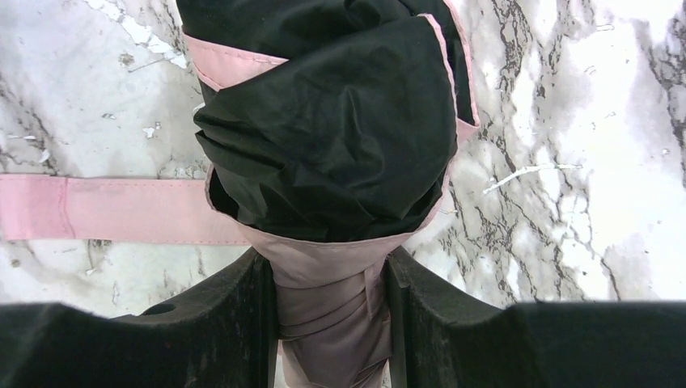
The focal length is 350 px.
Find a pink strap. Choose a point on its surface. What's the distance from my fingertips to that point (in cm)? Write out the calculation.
Where the fingertips would meet: at (332, 240), depth ≈ 14.9 cm
Pink strap: at (146, 210), depth ≈ 15.7 cm
Forward = object depth - fingertip depth = 15.7 - 14.9 = 0.8 cm
Right of the fingertips ≈ -8.4 cm
Down from the fingertips ≈ -1.2 cm
Total distance = √(forward² + right² + down²) = √(0.8² + (-8.4)² + (-1.2)²) = 8.5 cm
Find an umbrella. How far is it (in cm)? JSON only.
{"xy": [332, 119], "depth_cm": 8.5}
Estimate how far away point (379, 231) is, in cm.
9.5
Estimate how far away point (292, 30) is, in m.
0.085
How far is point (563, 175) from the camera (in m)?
0.151
